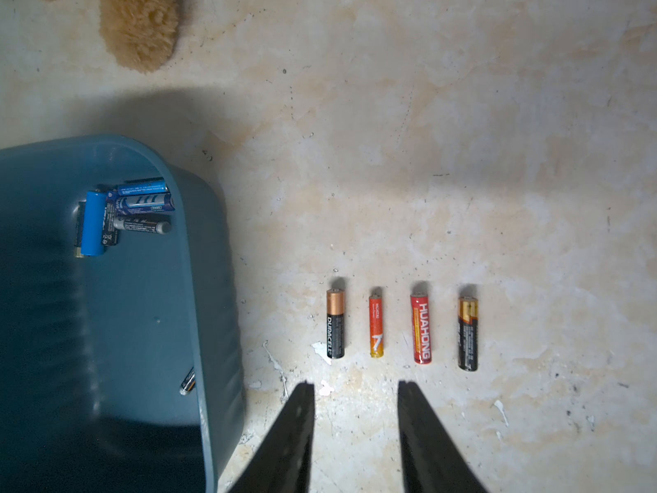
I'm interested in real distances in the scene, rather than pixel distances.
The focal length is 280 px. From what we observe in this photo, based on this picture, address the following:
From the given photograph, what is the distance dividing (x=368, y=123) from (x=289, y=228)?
3.86 inches

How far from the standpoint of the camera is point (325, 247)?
220 mm

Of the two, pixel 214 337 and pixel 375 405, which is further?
pixel 375 405

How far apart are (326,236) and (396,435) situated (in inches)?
6.21

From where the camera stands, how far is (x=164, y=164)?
0.164m

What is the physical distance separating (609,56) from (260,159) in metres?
0.264

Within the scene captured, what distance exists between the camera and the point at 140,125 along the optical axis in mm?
237

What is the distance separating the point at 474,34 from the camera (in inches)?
7.72

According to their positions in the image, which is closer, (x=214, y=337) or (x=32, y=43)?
(x=214, y=337)

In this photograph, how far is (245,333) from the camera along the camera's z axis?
233 mm

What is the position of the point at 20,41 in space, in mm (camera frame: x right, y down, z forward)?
(-266, -165, 250)

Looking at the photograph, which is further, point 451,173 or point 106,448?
point 106,448

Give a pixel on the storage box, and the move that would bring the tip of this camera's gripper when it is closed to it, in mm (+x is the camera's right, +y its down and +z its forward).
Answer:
(221, 278), offset (-87, -28, 112)

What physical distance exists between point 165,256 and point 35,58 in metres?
0.198

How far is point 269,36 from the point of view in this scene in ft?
0.713

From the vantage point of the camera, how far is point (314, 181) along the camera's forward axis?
21.9 cm

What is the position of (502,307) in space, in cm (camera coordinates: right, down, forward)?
(13.2, 4.3, 20.3)

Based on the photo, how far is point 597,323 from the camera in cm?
19.4
